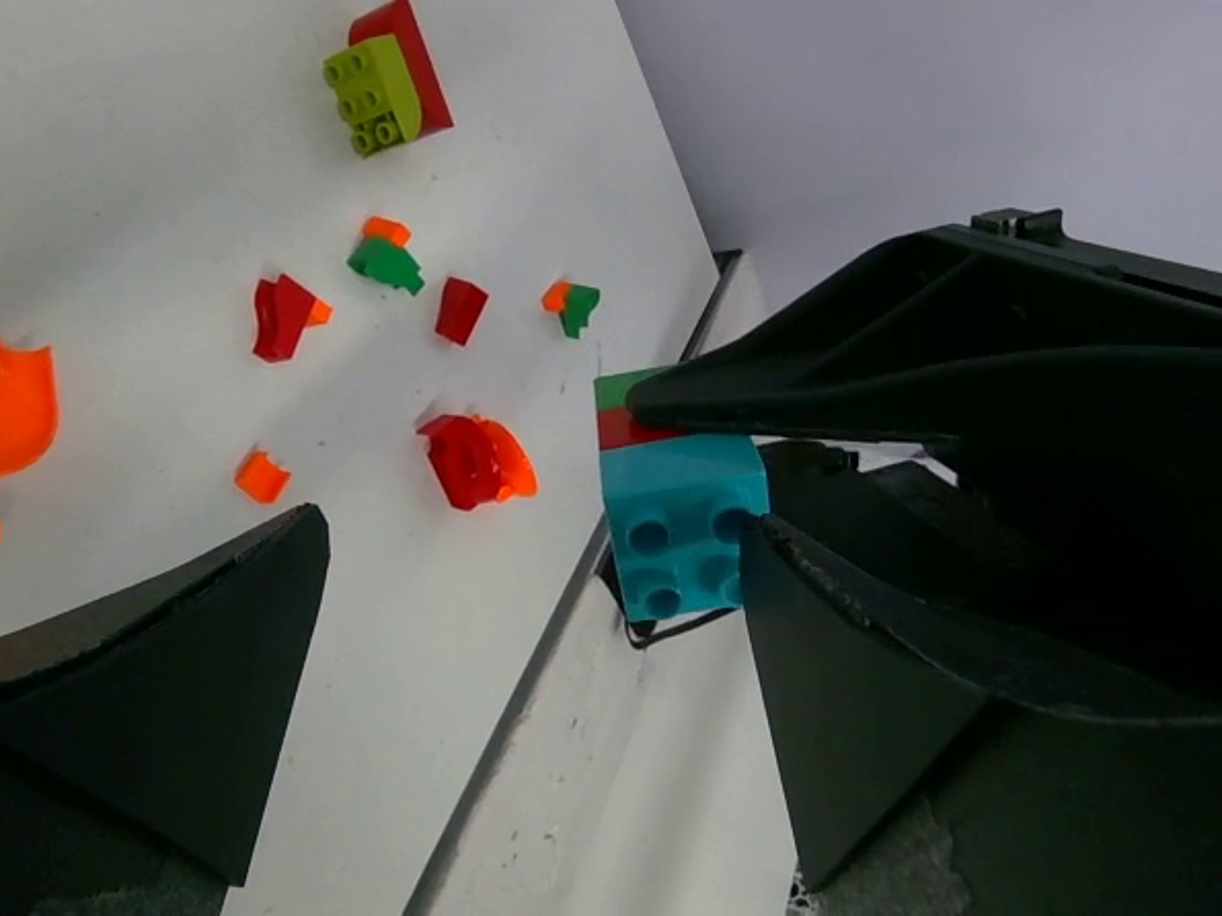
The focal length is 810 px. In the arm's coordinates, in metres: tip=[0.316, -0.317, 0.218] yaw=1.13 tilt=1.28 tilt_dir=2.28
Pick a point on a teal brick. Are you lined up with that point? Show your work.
Teal brick: at (676, 524)
Where the gripper would land if lowered vertically: (49, 540)
Gap right in the picture ≈ 0.022 m
Gap up in the picture ≈ 0.000 m
Picture right, in the arm's axes = (cos(yaw), sin(yaw)) = (cos(1.13), sin(1.13)) = (0.427, 0.904)
Picture up, in the arm's axes = (-sin(yaw), cos(yaw)) = (-0.904, 0.427)
Move = gap right · picture right + gap up · picture up = 0.022 · (0.427, 0.904) + 0.000 · (-0.904, 0.427) = (0.009, 0.020) m
New position = tip + move = (0.316, -0.317) + (0.009, 0.020) = (0.325, -0.297) m
Distance to move = √(0.009² + 0.020²) = 0.022 m
Lined up (within 0.02 m)? 0.022 ≥ 0.02, so no
